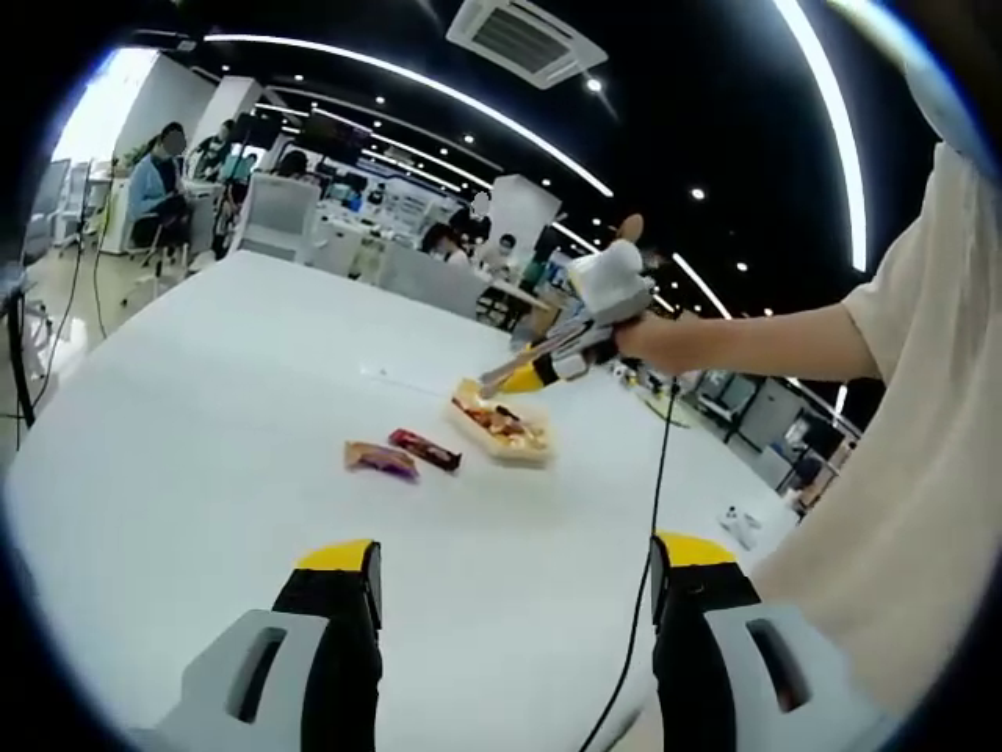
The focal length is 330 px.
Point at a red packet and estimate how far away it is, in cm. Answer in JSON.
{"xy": [426, 450], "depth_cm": 40.3}
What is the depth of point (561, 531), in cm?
39.8
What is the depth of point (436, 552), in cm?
28.6
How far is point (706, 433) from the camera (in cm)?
162.6
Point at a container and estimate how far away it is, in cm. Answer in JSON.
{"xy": [501, 428], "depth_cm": 53.3}
